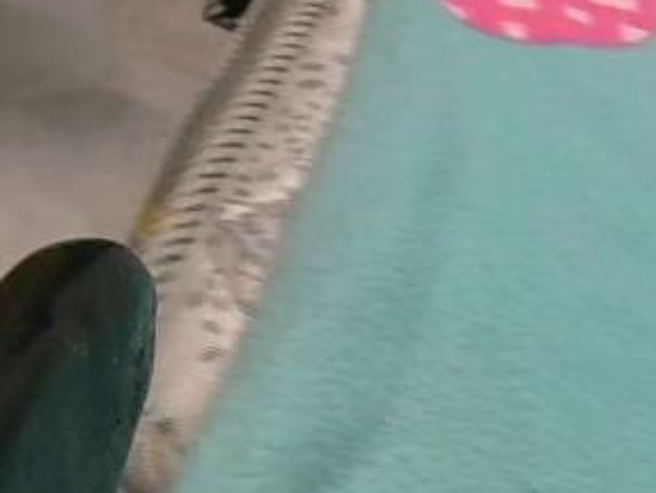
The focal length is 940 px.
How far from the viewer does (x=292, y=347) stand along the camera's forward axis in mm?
190

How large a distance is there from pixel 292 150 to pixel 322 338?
0.231ft

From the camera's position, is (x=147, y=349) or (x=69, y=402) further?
(x=147, y=349)

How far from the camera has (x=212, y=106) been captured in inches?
11.21

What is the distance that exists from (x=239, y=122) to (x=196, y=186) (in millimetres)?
28

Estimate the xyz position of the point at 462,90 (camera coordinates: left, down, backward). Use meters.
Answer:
(-0.039, -0.045, -0.267)

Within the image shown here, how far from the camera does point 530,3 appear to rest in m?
0.310

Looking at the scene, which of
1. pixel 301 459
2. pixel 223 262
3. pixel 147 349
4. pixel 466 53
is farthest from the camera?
pixel 466 53

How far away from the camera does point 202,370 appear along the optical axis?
7.67 inches

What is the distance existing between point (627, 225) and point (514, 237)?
3.5cm

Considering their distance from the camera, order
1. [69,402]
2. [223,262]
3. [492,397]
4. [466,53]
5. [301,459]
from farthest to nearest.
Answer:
[466,53] → [223,262] → [492,397] → [301,459] → [69,402]

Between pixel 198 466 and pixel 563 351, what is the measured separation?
0.282ft

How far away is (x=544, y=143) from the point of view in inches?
10.15

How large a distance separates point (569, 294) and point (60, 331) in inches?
6.38

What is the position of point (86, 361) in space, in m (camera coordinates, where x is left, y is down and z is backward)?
(0.021, 0.010, -0.081)

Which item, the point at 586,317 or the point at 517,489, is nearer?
the point at 517,489

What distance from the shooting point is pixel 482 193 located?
237 millimetres

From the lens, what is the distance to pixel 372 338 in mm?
195

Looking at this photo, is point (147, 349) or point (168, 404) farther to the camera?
point (168, 404)

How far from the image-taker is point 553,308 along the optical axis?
0.215 metres

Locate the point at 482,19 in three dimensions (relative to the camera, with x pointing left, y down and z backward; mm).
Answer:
(-50, -73, -296)

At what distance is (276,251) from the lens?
21.5 centimetres

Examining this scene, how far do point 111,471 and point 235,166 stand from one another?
16.3 centimetres
